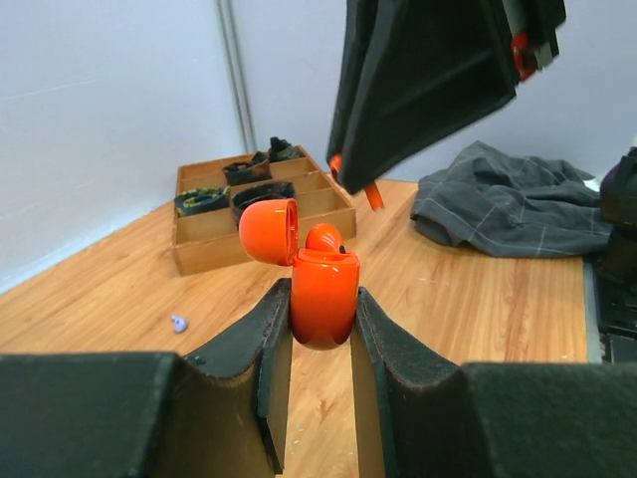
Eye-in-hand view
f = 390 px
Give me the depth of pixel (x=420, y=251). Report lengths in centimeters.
54.3 centimeters

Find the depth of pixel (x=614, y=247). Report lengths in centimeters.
42.4 centimeters

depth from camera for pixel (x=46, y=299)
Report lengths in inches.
20.6 inches

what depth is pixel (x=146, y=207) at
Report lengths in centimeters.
76.9 centimeters

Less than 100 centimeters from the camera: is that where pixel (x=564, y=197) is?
yes

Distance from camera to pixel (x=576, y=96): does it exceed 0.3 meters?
yes

